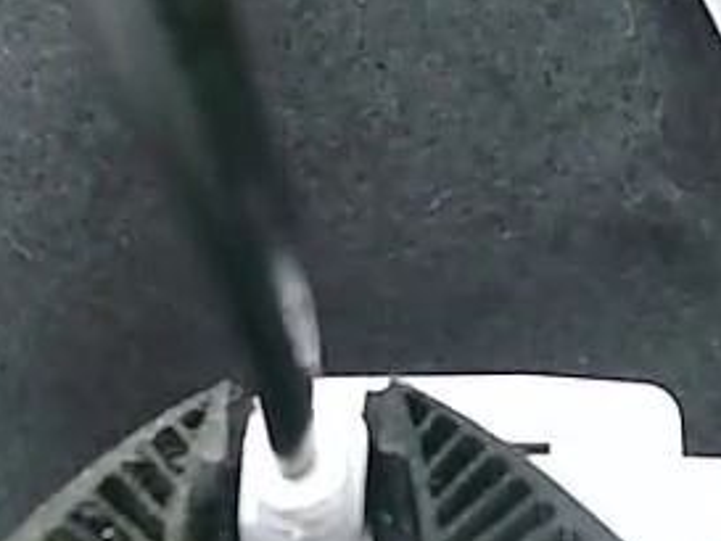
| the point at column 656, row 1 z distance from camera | 17 centimeters |
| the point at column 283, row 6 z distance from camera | 17 centimeters |
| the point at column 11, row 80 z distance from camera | 18 centimeters |
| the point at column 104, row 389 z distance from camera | 17 centimeters |
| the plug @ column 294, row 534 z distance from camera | 12 centimeters |
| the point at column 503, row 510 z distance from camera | 11 centimeters |
